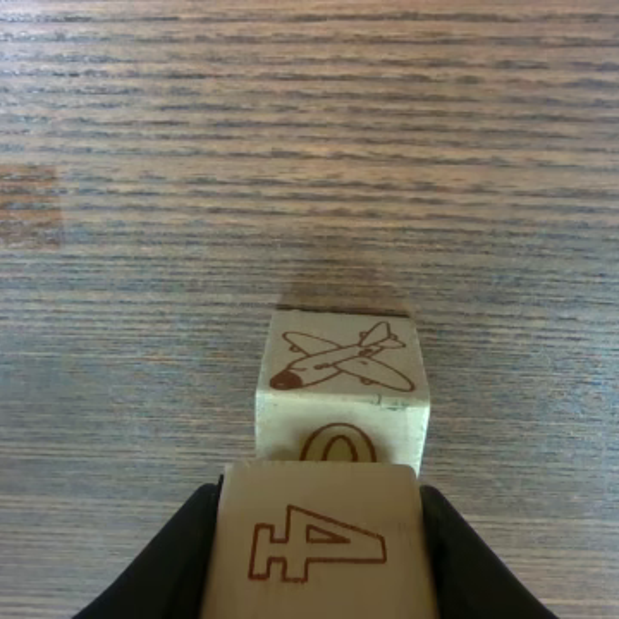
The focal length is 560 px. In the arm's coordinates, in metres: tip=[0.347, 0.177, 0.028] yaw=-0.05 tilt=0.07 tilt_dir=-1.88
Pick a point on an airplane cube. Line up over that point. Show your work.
Airplane cube: pixel (341, 365)
Going straight down, the gripper lands at: (321, 480)
Error right in the picture ≈ 0.003 m
Error up in the picture ≈ 0.018 m
Picture right, in the arm's axes = (cos(yaw), sin(yaw)) = (cos(-0.05), sin(-0.05)) = (0.999, -0.050)
Picture up, in the arm's axes = (-sin(yaw), cos(yaw)) = (0.050, 0.999)
Move = error right × picture right + error up × picture up = 0.003 × (0.999, -0.050) + 0.018 × (0.050, 0.999) = (0.004, 0.018) m
New position = tip + move = (0.347, 0.177) + (0.004, 0.018) = (0.351, 0.195) m
Length of the move = √(0.004² + 0.018²) = 0.018 m
Lined up already (within 0.02 m)? 0.018 < 0.02, so yes
